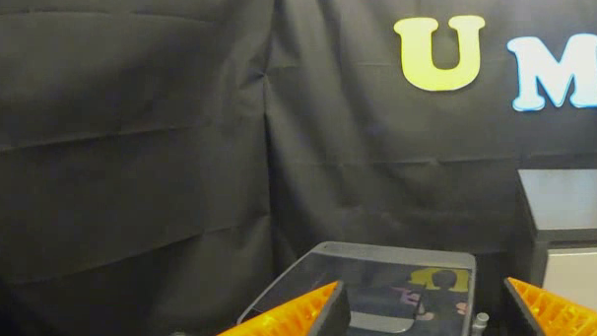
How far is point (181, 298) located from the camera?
58.0 centimetres

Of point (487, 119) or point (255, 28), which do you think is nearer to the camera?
point (487, 119)

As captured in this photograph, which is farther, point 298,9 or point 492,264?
point 298,9

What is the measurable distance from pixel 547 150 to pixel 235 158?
64.3 cm

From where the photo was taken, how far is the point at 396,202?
2.078ft

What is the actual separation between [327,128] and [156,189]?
38.0 cm

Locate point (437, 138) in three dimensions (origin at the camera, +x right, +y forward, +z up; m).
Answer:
(0.268, 0.582, 0.066)

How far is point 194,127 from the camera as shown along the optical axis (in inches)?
24.31

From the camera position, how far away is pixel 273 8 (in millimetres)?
706

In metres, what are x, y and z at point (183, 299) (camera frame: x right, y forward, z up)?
(-0.263, 0.583, -0.293)

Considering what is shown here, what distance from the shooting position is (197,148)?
2.052 feet

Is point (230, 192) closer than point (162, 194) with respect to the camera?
No

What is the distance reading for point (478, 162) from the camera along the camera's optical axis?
553 millimetres

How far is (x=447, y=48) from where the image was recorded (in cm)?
55.2

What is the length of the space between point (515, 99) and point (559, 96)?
0.096 metres

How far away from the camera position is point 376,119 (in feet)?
2.073

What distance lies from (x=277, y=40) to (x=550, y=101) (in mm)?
619

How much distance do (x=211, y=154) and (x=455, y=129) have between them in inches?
19.39

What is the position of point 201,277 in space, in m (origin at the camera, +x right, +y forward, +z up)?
(-0.223, 0.623, -0.251)

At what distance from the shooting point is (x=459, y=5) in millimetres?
528

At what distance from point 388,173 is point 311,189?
0.167 meters
